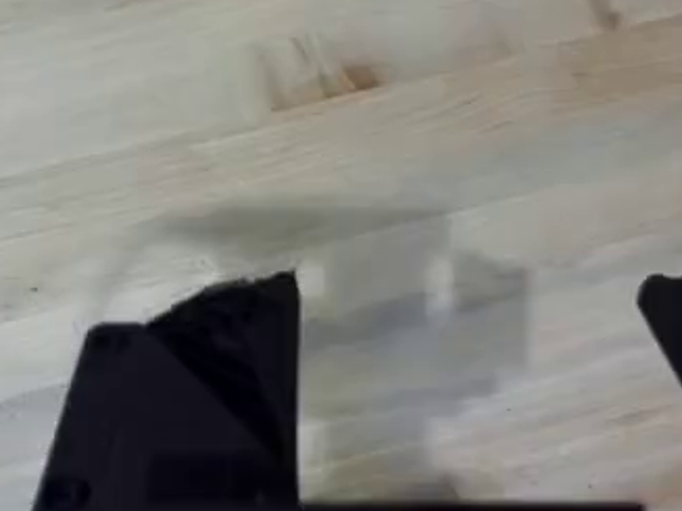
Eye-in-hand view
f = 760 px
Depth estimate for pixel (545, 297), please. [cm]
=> It's about 50.7 centimetres away.
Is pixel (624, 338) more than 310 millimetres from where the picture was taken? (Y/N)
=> Y
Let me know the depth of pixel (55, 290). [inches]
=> Somewhere near 19.0 inches.
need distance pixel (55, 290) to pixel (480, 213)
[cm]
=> approx 28.2 centimetres
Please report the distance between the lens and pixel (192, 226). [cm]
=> Its depth is about 49.0 centimetres.
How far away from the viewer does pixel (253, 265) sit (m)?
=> Roughly 0.493 metres.
